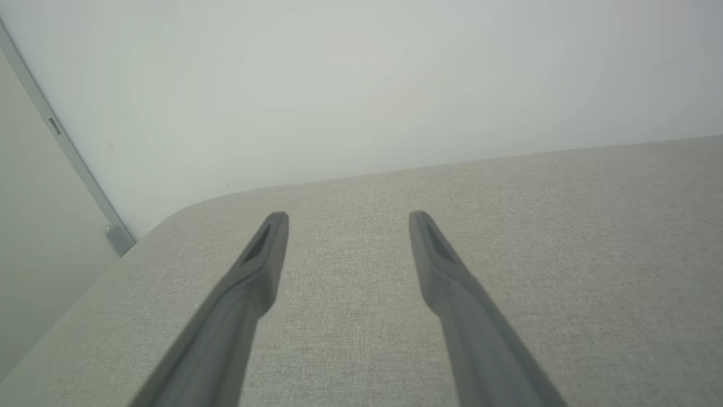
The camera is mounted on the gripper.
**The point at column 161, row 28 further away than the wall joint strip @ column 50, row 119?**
No.

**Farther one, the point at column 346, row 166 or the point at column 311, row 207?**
The point at column 346, row 166.

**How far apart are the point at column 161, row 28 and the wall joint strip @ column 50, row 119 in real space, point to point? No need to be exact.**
371mm.

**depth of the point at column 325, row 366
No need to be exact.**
210mm.

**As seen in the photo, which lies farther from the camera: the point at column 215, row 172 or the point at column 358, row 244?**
The point at column 215, row 172.

